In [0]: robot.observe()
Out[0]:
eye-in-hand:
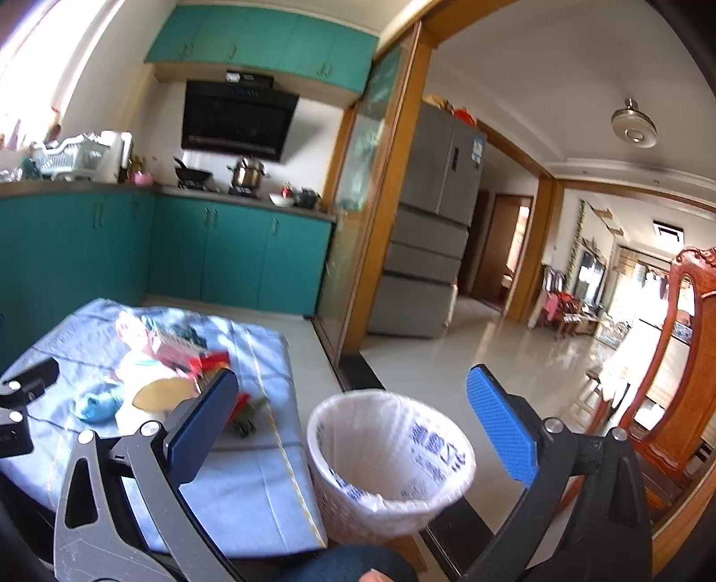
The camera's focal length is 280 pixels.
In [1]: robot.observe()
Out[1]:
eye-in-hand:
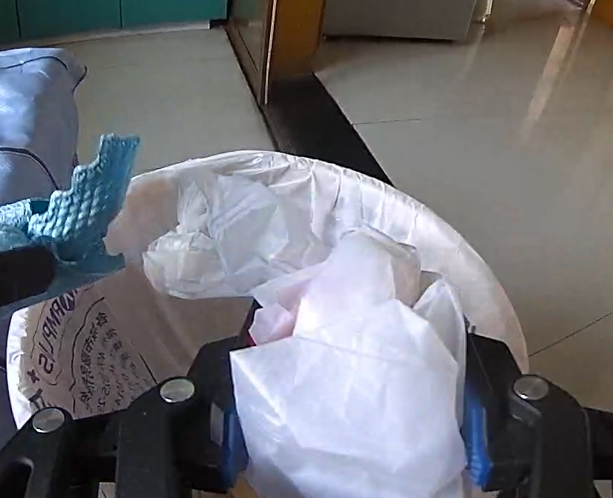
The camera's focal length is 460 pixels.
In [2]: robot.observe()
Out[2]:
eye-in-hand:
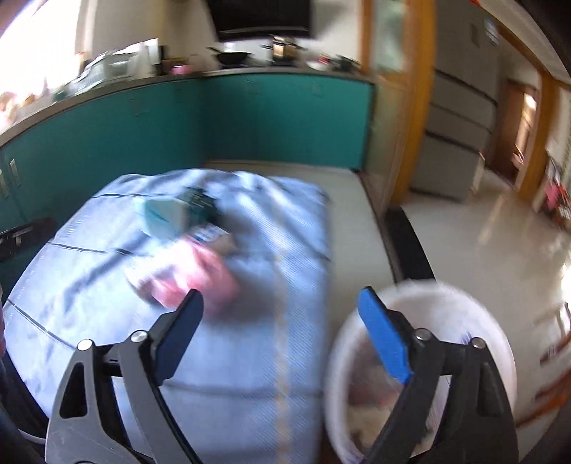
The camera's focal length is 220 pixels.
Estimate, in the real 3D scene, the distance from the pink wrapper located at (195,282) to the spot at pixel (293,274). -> 0.12 m
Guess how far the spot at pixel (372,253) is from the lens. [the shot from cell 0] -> 1.46 m
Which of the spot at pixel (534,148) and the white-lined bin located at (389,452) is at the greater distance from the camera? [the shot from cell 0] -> the spot at pixel (534,148)
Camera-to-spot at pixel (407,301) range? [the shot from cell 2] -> 0.25 m
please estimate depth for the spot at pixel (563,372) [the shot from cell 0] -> 2.06 m
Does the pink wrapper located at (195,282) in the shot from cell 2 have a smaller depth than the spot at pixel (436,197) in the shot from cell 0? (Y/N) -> Y
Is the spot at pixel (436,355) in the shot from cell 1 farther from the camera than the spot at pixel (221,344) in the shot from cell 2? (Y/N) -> N
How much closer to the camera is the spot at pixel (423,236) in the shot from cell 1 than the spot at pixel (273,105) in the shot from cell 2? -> 1.12 m
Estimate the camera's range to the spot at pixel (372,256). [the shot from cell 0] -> 1.47 m
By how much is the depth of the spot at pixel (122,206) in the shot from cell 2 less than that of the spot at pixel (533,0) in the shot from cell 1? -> 2.55 m
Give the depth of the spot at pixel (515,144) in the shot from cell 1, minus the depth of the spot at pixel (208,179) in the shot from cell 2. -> 0.90 m
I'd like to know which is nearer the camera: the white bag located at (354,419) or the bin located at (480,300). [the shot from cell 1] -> the white bag
